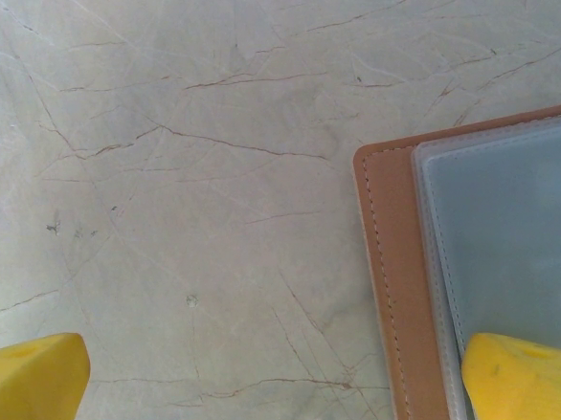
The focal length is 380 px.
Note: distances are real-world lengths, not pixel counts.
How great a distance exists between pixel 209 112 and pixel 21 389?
0.300ft

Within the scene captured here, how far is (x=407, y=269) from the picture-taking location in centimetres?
10.6

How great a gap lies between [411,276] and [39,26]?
0.548 ft

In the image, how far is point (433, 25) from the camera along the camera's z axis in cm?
11.1

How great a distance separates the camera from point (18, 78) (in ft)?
0.49

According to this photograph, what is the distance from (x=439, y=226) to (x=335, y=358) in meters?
0.05

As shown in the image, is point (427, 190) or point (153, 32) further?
point (153, 32)

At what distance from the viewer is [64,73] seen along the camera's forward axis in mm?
143

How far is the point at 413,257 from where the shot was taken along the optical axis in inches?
4.15

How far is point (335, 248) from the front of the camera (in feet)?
0.37

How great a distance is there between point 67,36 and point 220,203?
0.306 ft

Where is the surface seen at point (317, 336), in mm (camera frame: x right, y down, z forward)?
(11, 38, 112)

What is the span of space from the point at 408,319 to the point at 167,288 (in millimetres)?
76

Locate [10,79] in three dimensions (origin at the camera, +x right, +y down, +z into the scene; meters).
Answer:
(-0.110, -0.053, 0.149)

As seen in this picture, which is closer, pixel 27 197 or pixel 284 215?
pixel 284 215

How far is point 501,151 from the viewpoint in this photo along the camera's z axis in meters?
0.10

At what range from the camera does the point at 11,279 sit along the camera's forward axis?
14.1 centimetres

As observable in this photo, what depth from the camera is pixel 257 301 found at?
0.384 ft

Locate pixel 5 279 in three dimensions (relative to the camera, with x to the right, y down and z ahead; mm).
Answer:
(-106, 27, 142)
